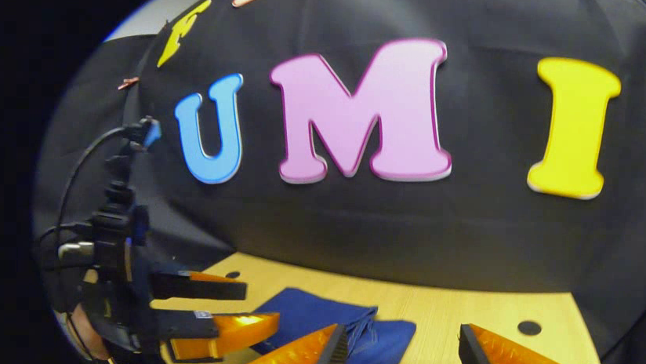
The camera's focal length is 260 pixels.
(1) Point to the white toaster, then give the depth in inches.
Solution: No white toaster in view, so I can't say.
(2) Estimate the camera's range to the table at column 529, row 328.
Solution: Approximately 11.6 inches.
